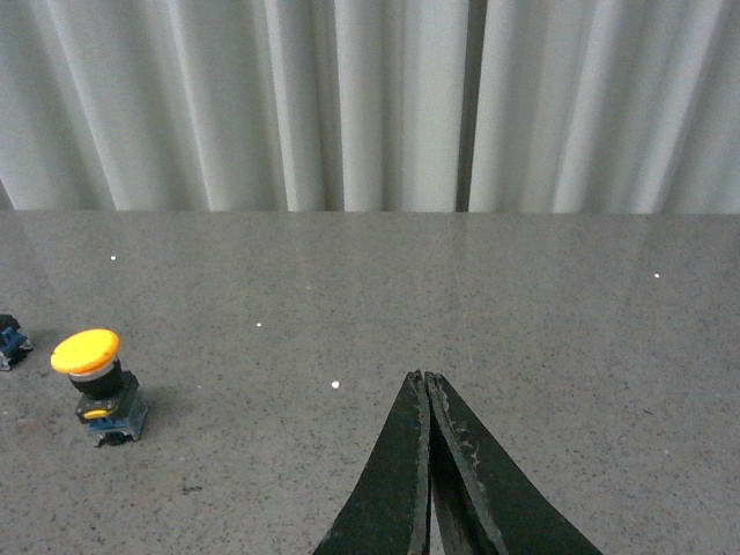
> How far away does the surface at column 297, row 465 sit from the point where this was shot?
around 302 mm
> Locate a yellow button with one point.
column 91, row 385
